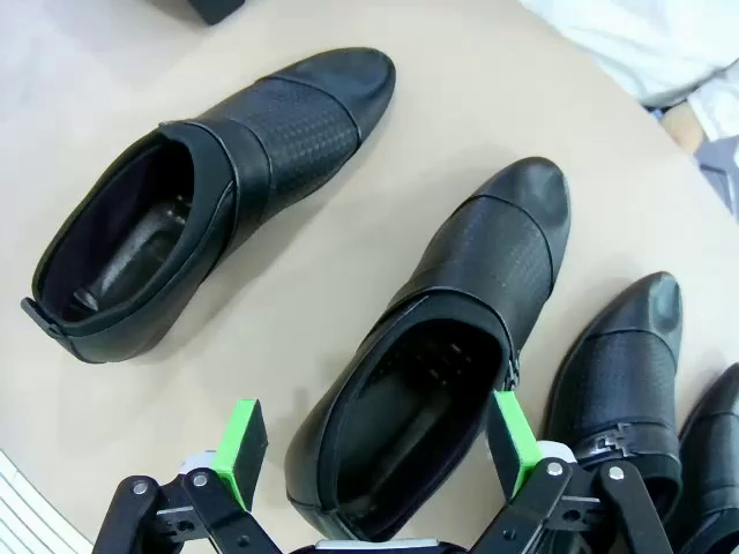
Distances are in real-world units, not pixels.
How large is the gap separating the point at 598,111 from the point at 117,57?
42.4 cm

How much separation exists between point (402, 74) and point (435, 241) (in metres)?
0.14

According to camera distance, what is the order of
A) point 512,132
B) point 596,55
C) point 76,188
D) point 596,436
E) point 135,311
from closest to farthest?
1. point 135,311
2. point 596,436
3. point 76,188
4. point 512,132
5. point 596,55

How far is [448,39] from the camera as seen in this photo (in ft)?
1.01

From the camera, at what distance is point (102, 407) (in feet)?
0.76

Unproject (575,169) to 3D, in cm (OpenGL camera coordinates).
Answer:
(16.9, 9.6, -30.5)

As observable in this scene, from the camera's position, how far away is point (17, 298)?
23.0cm

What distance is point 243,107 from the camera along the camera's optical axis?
8.26 inches

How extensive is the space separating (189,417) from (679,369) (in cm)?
39.2

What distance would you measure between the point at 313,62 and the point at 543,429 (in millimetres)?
302

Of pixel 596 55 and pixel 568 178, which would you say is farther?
pixel 596 55

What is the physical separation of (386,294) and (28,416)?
0.902ft

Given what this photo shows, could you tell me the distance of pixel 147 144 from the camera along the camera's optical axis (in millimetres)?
168

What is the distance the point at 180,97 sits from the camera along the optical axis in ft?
0.88

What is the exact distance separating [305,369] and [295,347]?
1.5 cm

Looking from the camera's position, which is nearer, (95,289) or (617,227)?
(95,289)

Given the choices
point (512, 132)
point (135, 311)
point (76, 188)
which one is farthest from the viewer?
point (512, 132)

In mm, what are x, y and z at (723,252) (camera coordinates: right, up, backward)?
(370, 35, -324)

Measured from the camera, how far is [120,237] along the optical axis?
179 millimetres

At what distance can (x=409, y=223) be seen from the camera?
0.912 feet

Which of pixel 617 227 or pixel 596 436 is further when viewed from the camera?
pixel 617 227

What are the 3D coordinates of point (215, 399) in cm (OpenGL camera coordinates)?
(-9.6, -7.1, -24.4)

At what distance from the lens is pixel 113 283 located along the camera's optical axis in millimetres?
176
